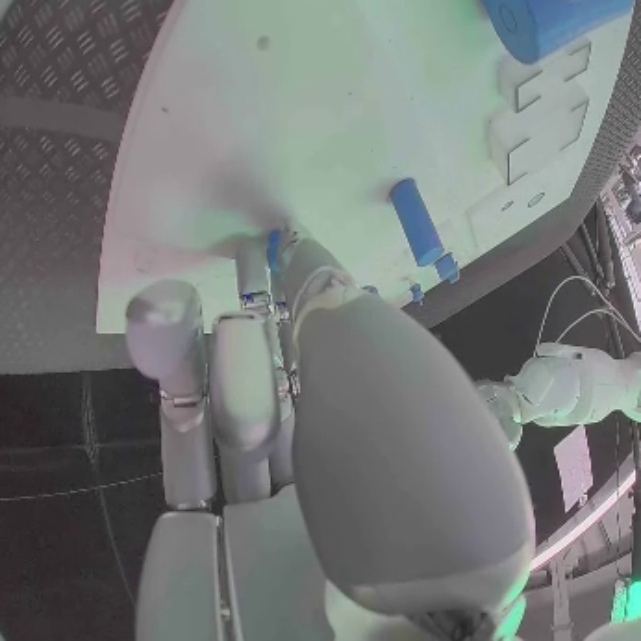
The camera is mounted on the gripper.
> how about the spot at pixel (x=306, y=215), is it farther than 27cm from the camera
Nope.
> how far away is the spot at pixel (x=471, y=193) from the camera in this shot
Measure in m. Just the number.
0.172
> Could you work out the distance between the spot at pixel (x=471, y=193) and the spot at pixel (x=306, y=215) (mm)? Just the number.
137
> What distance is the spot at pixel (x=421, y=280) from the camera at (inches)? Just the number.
12.4
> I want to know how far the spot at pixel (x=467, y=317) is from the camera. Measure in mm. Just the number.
729
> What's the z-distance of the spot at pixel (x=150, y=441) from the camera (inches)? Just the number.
24.8
